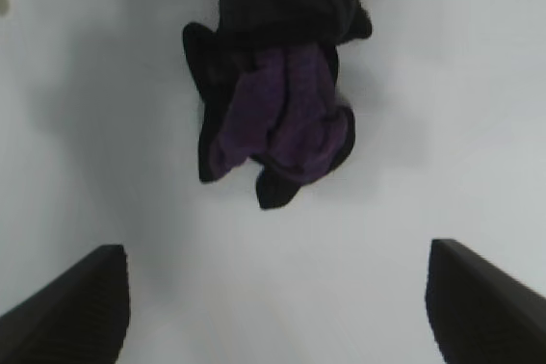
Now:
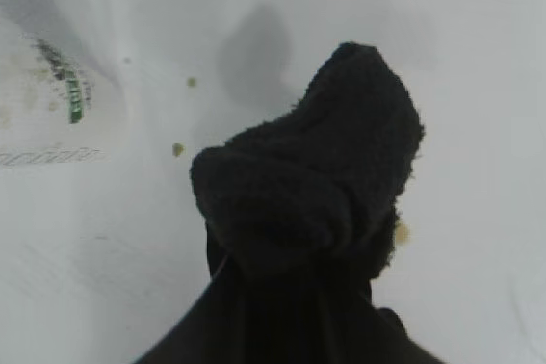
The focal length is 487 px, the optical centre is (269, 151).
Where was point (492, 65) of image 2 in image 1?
out of view
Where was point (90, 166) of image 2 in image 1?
out of view
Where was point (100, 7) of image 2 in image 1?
out of view
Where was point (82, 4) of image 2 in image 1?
out of view
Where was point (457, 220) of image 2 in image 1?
out of view
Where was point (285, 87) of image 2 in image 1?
out of view
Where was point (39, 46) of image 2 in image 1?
out of view
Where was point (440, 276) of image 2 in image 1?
[41, 21]
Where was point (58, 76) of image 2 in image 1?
out of view
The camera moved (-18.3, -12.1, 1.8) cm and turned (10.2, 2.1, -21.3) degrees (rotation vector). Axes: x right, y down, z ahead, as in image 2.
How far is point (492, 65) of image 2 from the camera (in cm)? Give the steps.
Same point in image 1: out of view, so can't triangulate
Estimated depth ≈ 24.0 cm
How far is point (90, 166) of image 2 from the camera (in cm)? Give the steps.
Same point in image 1: out of view, so can't triangulate
Estimated depth ≈ 29.6 cm
